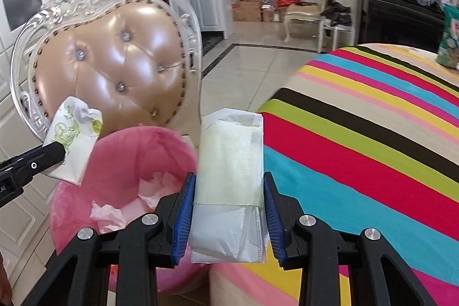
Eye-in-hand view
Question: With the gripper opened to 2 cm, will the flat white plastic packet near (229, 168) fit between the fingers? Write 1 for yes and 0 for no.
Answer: 0

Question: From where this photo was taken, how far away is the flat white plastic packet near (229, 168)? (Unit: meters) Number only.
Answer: 0.115

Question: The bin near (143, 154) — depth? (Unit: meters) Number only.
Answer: 0.348

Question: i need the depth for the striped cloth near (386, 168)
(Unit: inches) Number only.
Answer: 9.9

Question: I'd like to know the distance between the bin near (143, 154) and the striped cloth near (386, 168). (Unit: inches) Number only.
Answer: 15.2

